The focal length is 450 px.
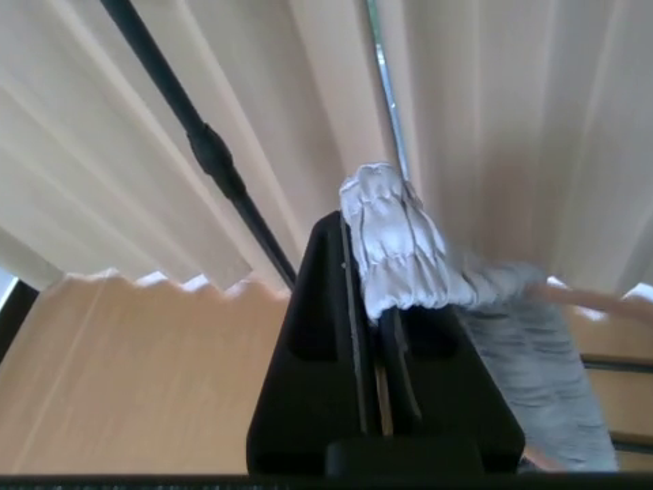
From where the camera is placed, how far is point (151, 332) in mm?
1407

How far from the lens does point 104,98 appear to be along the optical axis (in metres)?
0.786

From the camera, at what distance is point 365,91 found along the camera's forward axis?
0.644m

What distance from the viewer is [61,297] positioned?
1.585 meters

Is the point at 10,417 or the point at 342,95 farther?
the point at 10,417

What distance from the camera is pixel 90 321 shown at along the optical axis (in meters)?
1.496

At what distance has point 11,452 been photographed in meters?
1.295

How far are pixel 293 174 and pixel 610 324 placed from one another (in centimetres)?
83.5

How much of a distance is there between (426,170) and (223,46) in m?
0.388

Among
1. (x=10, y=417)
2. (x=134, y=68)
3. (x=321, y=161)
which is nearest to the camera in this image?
(x=134, y=68)

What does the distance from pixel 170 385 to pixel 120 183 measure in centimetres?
63.7

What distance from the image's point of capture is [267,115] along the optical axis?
71.5cm

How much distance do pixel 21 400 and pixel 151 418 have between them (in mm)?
492

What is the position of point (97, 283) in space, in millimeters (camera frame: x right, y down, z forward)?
(-807, 136, 1574)

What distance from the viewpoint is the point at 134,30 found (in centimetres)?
34.9

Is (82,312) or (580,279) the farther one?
(82,312)

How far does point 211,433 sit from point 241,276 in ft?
1.466

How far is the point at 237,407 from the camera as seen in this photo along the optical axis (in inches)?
47.52

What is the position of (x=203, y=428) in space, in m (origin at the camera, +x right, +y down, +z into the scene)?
(-0.329, 0.493, 1.202)

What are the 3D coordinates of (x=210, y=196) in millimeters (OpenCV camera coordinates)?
(-261, -111, 1013)

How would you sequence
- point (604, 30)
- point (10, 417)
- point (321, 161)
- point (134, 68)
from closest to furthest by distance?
point (604, 30) → point (134, 68) → point (321, 161) → point (10, 417)

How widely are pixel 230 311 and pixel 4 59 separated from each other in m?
0.852

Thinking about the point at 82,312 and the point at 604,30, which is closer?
the point at 604,30
